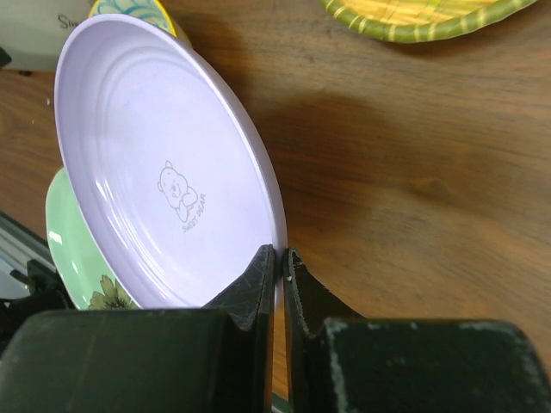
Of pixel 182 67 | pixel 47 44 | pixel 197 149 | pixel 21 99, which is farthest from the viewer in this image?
pixel 21 99

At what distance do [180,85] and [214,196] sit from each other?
2.33 inches

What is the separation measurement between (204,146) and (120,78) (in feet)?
0.23

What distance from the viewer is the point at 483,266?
0.22m

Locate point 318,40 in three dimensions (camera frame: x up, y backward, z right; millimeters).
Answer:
(124, -244, 26)

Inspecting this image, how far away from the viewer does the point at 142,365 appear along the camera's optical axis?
0.03 m

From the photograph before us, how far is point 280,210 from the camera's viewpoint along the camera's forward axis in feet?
0.45

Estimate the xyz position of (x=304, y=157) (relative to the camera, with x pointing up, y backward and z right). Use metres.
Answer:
(0.044, -0.270, 0.017)

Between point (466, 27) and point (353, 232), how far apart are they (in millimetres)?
150

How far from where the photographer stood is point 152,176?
219mm

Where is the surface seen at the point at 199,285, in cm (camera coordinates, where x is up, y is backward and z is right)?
(-4.8, -22.2, -5.5)

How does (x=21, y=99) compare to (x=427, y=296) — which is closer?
(x=427, y=296)

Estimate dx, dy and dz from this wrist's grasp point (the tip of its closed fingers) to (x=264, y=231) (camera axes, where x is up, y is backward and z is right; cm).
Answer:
(0.8, -1.7, -0.7)

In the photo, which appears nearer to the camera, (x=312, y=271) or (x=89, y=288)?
(x=312, y=271)

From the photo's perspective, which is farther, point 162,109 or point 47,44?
point 47,44

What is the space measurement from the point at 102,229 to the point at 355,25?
22.4 cm

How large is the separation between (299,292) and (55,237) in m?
0.40

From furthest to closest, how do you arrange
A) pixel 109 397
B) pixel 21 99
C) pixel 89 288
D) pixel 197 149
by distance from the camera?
1. pixel 21 99
2. pixel 89 288
3. pixel 197 149
4. pixel 109 397

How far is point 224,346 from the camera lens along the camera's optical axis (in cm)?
3.9

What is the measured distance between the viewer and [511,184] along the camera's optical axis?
205 millimetres

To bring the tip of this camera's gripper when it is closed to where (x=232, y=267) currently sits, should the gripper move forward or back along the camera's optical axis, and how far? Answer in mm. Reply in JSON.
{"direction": "forward", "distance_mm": 46}

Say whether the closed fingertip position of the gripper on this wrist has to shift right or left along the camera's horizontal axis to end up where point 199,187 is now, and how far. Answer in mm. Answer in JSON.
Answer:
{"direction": "left", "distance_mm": 46}

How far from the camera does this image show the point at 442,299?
0.792 ft

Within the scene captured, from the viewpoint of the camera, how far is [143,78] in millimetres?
182

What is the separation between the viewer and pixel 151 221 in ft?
0.78

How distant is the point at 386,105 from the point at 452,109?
0.04m

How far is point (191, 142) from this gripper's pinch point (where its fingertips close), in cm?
8.0
